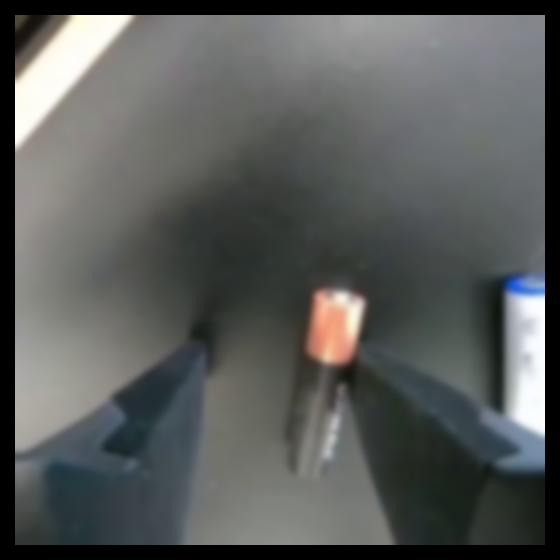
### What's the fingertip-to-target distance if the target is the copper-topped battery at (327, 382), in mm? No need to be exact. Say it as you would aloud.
Thirteen millimetres.

